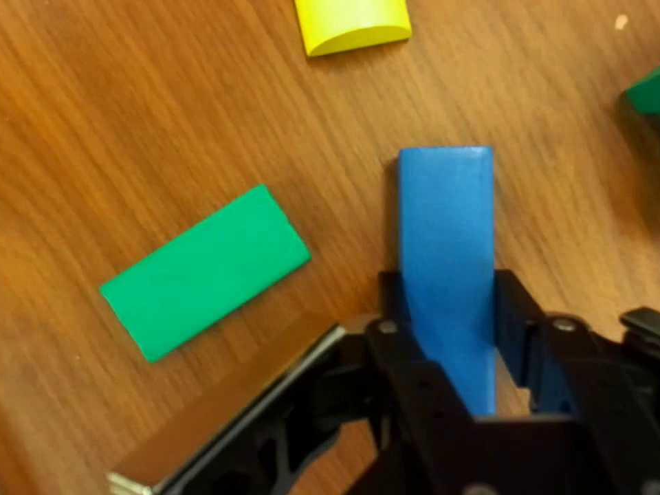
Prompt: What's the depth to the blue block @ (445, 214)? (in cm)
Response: 15.7 centimetres

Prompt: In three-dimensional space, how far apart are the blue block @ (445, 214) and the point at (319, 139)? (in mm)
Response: 51 millimetres

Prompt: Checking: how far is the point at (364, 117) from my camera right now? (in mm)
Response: 174 millimetres

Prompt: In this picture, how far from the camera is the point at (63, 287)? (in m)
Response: 0.175 metres

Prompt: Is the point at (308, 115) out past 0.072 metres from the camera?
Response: Yes

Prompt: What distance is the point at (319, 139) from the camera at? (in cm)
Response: 17.5 centimetres

